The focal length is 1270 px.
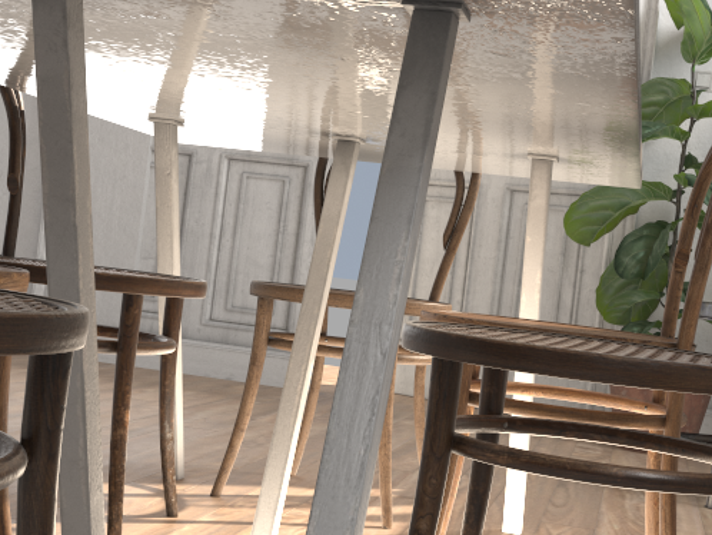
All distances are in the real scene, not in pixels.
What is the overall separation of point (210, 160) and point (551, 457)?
13.1 feet

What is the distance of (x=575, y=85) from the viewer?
58.5 inches

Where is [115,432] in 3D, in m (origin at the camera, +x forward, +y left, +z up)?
(2.05, 0.39, -0.27)

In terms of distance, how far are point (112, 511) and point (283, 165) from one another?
3.16 m

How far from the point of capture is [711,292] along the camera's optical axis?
4.67 meters

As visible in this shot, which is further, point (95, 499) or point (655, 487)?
point (95, 499)

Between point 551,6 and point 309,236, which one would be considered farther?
point 309,236

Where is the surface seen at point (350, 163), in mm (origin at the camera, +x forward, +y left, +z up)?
(2390, 9, 196)

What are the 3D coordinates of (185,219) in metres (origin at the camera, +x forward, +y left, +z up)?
(5.15, 0.69, 0.20)

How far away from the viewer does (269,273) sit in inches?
201

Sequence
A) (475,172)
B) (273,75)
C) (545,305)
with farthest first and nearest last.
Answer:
(545,305) → (475,172) → (273,75)

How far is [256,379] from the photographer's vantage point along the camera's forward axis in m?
2.64

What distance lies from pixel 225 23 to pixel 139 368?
12.7ft

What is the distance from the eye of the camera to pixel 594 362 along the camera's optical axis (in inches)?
49.1

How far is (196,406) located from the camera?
13.4 feet

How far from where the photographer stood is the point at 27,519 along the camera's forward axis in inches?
39.5

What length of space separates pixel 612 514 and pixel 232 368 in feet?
7.69

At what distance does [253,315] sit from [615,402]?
3.07m

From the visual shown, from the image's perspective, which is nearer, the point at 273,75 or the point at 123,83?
the point at 273,75

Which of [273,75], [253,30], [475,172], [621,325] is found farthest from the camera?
[621,325]

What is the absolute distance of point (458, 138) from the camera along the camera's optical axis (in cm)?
220

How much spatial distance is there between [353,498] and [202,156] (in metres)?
4.27

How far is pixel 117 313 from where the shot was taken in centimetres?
519
